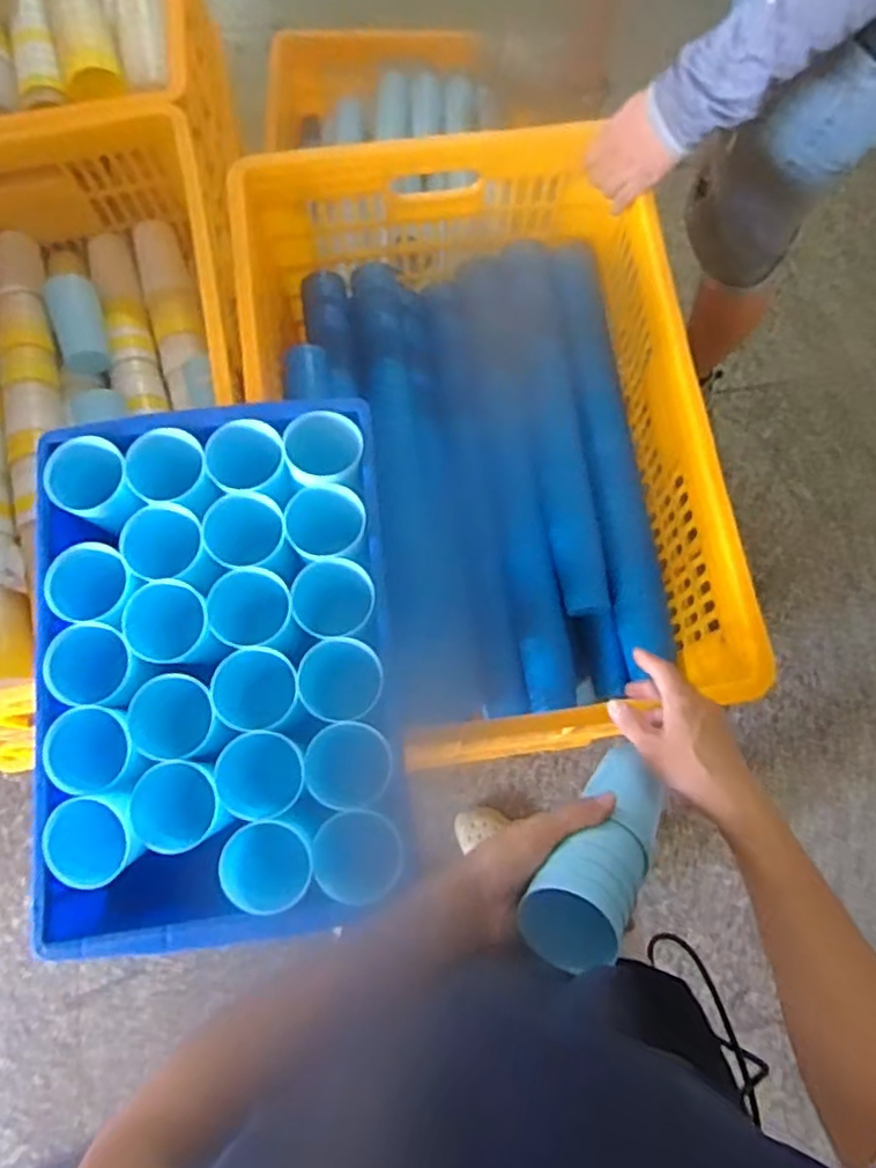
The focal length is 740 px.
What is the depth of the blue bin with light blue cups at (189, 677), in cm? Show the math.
Edge pixels: (220, 411), (220, 946)
True size ≈ 43.1 cm
Size in pixels = 946 − 411 = 535 px
Depth = focal length × true size / size in pixels = 740 × 43.1 / 535 = 59.6 cm
